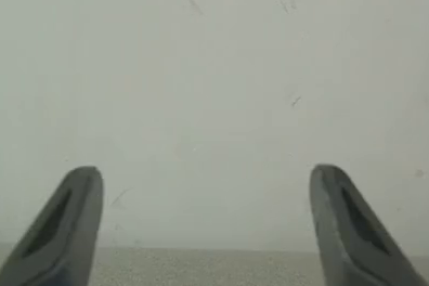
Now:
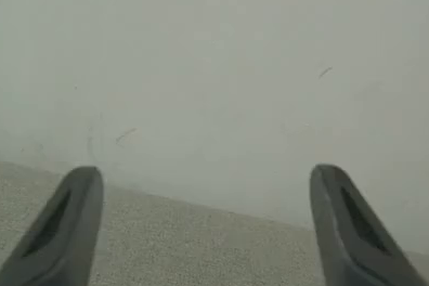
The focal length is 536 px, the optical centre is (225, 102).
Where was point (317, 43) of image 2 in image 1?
[284, 76]
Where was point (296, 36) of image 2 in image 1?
[262, 73]
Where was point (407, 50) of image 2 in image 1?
[368, 66]
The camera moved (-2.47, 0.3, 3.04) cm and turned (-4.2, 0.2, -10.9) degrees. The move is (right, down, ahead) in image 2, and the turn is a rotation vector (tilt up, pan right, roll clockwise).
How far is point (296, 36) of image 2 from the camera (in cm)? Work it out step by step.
Same point in image 1: (262, 73)
Lens distortion: small
Corrected for the turn = (262, 73) rotated by (4.2, -0.2, 10.9) degrees = (269, 41)
Shift in x = 269 - 296 = -27 px
Pixels from centre = 269 - 225 = 44 px
Depth = (focal length * move right - pixels from centre * move ahead) / shift = (536 * (-2.47) - 44 * 3.04) / (-27) = (-1323.92 - 133.76) / (-27) = -1457.68 / (-27) = 54.0 cm
